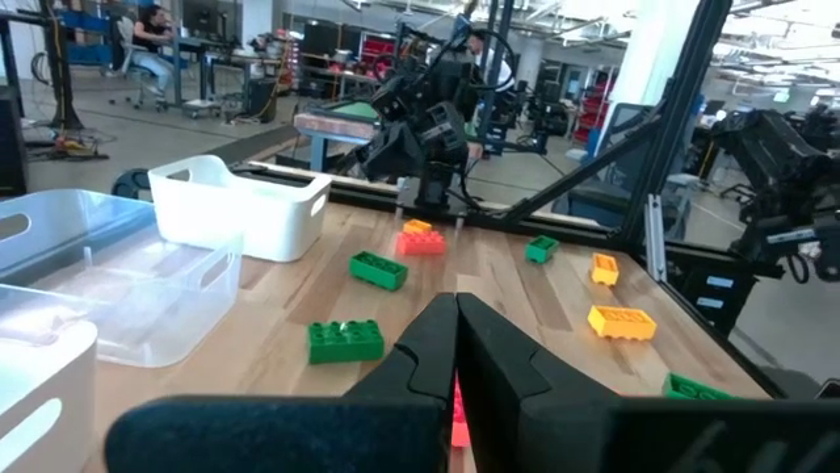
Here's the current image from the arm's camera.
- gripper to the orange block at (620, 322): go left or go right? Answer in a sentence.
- The orange block at (620, 322) is positioned to the gripper's right.
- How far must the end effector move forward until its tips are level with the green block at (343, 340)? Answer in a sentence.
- Ignoring sideways offset, the green block at (343, 340) is ahead of the fingertips along the gripper's axis by 216 mm.
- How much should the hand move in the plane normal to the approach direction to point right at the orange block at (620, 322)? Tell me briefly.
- Move 206 mm right and 189 mm down.
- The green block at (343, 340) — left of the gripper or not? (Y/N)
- Y
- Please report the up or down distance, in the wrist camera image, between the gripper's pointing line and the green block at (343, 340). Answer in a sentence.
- The gripper's vertical error to the green block at (343, 340), expressed in its own frame, is 149 mm down.
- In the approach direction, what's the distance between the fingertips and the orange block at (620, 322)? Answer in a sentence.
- The gripper's remaining advance to be level with the orange block at (620, 322) is 312 mm.
